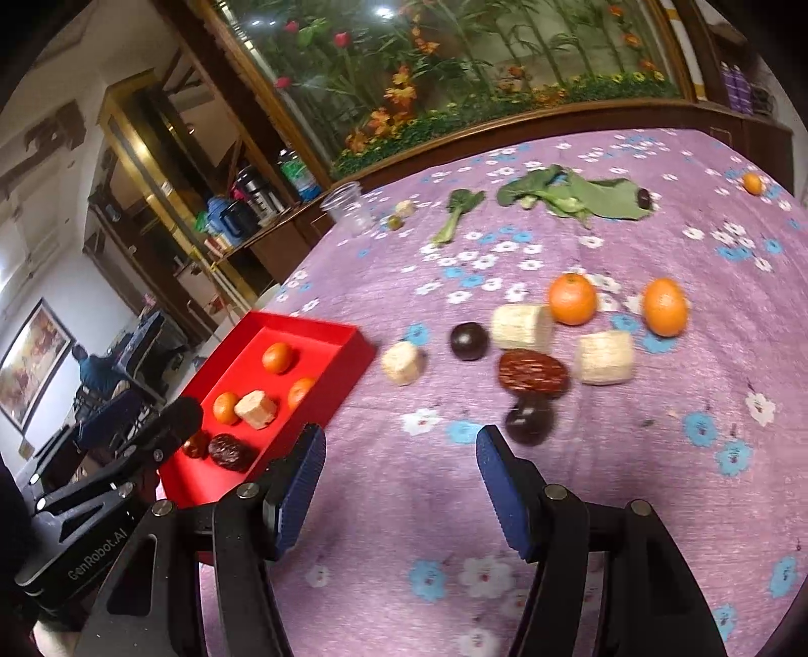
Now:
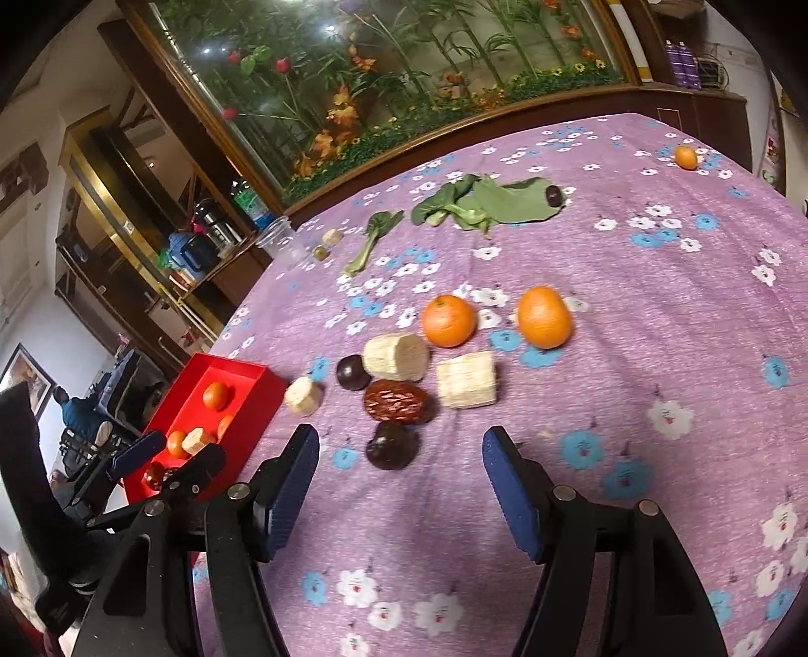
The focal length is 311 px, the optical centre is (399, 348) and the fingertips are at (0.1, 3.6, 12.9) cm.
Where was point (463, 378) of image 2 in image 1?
[608, 353]
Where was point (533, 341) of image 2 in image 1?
[655, 328]
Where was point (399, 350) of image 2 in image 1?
[537, 320]
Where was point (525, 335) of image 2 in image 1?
[646, 322]
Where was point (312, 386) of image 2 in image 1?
[417, 353]
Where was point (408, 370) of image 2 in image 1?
[539, 342]
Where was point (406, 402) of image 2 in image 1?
[551, 372]
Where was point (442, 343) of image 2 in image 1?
[567, 320]
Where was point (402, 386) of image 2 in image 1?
[543, 357]
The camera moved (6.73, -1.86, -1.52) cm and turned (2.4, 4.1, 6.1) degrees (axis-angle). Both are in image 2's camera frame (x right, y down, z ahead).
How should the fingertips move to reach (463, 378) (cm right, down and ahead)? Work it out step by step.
Same point in image 1: (608, 353)
Lens distortion: too large to triangulate
Estimated depth ≈ 16.1 cm
Right of the camera = (x - centre x) * depth / focal length = (463 - 399) * 16.1 / 311 = 3.3 cm
Down from the camera = (y - centre y) * depth / focal length = (378 - 348) * 16.1 / 311 = 1.6 cm
From the fingertips = (right, down, depth) - fingertips = (3.3, 1.6, 16.1) - (0.1, 3.6, 12.9) = (3.2, -2.0, 3.2) cm
Would closing now pinch that exact spot? no
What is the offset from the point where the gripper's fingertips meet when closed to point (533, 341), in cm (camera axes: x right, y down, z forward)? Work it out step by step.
Same point in image 1: (655, 328)
Lens distortion: too large to triangulate
Estimated depth ≈ 16.5 cm
Right of the camera ≈ 7.6 cm
Down from the camera ≈ -0.4 cm
From the fingertips = (right, down, depth) - fingertips = (7.6, -0.4, 16.5) - (0.1, 3.6, 12.9) = (7.5, -4.0, 3.6) cm
Would closing now pinch that exact spot? no
